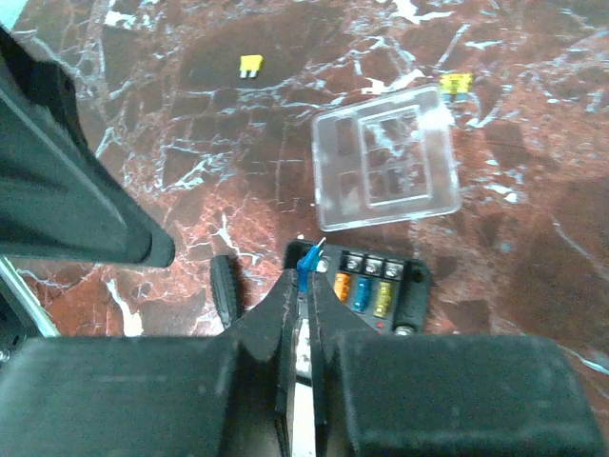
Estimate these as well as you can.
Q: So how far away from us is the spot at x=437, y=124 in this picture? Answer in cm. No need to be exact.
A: It's 23 centimetres away.
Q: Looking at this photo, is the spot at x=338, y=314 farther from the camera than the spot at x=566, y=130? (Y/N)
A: N
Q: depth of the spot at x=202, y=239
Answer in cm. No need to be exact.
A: I'd estimate 30 centimetres.
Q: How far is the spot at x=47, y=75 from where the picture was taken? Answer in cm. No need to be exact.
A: About 19 centimetres from the camera.
